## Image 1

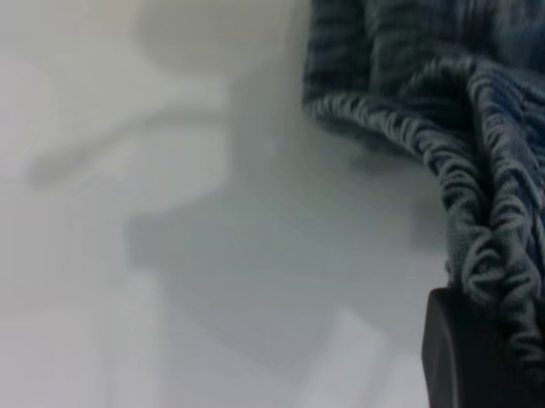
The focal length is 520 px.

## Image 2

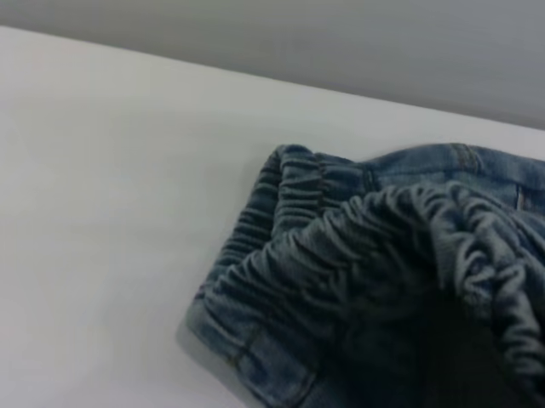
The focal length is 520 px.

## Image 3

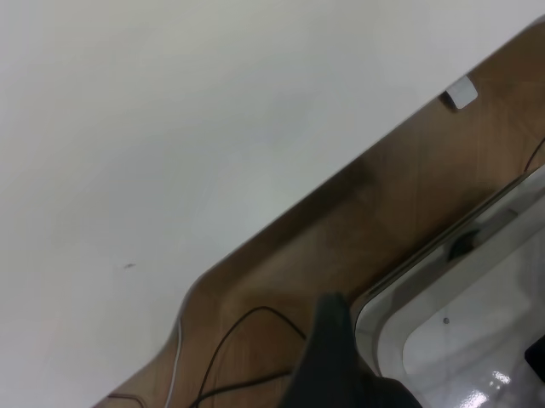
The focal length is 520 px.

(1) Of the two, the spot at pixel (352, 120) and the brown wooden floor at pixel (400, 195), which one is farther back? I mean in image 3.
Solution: brown wooden floor at pixel (400, 195)
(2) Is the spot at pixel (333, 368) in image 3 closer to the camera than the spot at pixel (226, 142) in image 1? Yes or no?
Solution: yes
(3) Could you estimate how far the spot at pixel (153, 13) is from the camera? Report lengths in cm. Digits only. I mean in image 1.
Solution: 18.6
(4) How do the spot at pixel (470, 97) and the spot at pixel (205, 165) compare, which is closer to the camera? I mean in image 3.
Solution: spot at pixel (205, 165)
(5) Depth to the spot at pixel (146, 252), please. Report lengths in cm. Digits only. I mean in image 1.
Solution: 19.3
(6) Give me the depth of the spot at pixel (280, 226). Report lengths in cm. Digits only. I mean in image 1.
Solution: 19.7
